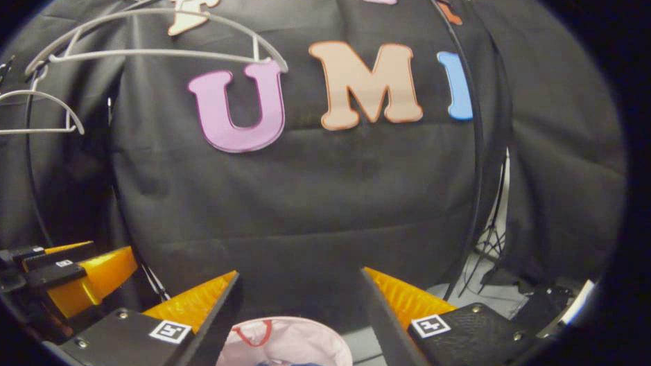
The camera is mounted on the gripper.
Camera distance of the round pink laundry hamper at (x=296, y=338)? 480 millimeters
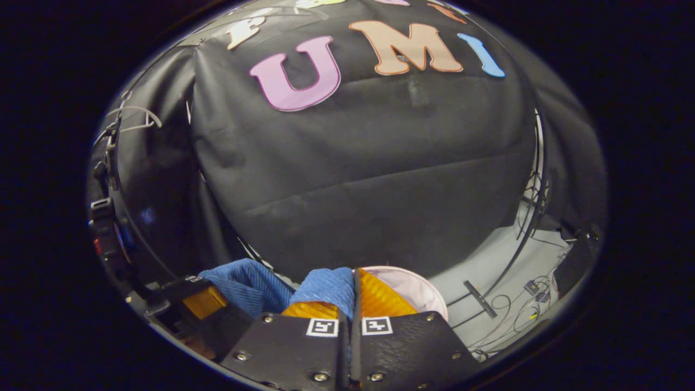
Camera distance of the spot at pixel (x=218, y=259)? 589 millimeters
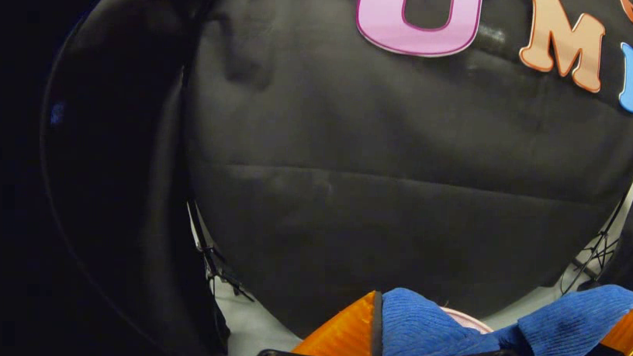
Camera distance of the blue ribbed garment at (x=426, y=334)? 87 millimeters
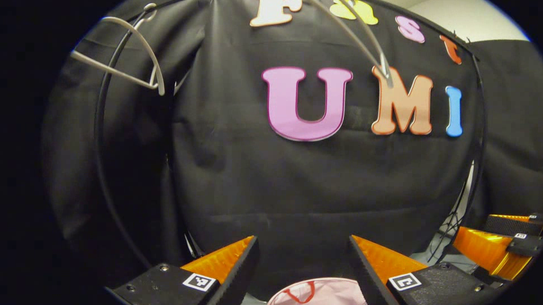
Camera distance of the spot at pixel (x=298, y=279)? 651 millimeters
